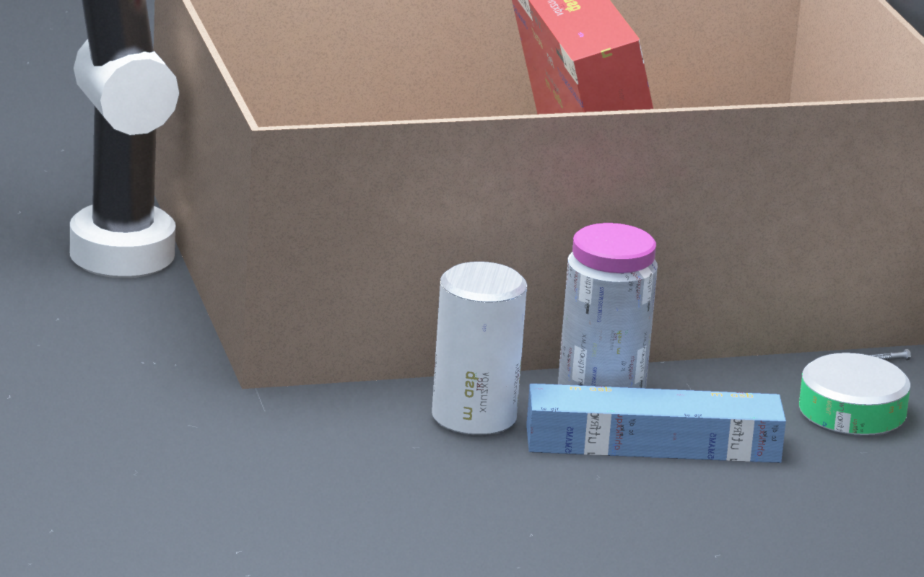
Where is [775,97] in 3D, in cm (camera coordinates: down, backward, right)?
(-17.5, -319.0, 28.8)

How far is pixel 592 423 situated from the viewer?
264.6 centimetres

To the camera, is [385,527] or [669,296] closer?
[385,527]

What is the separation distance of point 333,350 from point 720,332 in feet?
1.058

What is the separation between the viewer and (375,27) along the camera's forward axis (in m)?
3.054

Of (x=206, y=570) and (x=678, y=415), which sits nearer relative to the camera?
(x=206, y=570)

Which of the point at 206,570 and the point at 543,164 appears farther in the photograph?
the point at 543,164

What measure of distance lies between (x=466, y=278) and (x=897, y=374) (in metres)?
0.361

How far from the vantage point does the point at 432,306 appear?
273.6 cm

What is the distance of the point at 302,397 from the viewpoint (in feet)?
8.910

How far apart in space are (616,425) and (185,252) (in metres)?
0.465

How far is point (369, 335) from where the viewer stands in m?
2.732

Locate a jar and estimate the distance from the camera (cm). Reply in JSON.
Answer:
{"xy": [608, 307], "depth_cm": 266.4}

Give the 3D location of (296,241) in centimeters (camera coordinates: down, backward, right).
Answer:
(-3.6, -267.9, -12.8)

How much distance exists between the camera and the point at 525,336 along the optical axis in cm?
276.9

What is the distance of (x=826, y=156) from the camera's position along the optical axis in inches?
109.08

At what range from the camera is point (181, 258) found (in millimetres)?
2935

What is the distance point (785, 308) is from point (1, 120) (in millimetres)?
793

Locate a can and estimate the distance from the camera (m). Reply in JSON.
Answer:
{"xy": [478, 348], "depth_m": 2.637}
